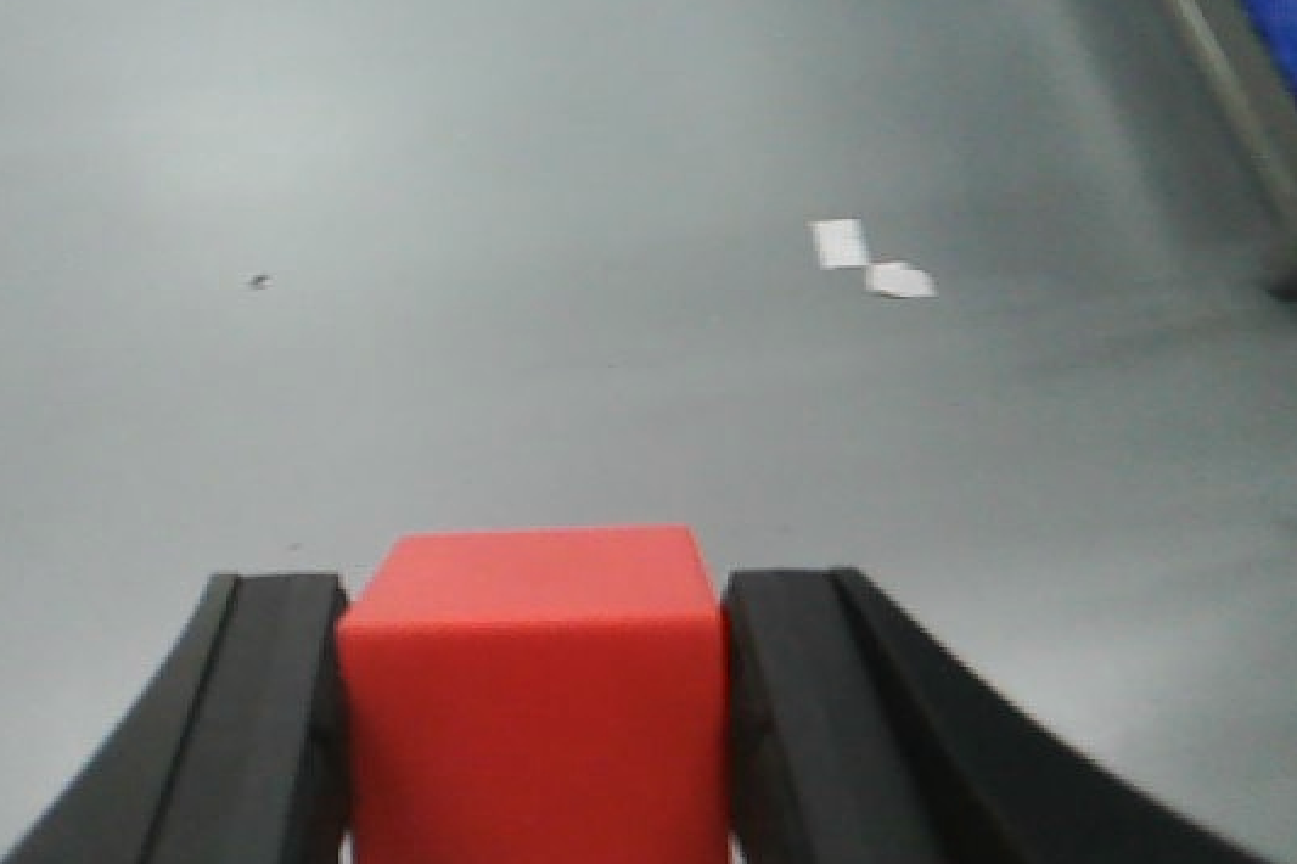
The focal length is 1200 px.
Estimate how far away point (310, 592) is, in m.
0.11
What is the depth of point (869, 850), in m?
0.08
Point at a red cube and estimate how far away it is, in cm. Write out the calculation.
Position in the image: (534, 677)
Endpoints: (353, 746), (723, 738)
Span in the image = √((723 - 353)² + (746 - 738)²) = 370 px
Physical span ≈ 3.1 cm
Depth = focal length × physical span / span in the image = 1200 × 3.1 / 370 = 10.1 cm
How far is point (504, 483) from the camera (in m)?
1.11
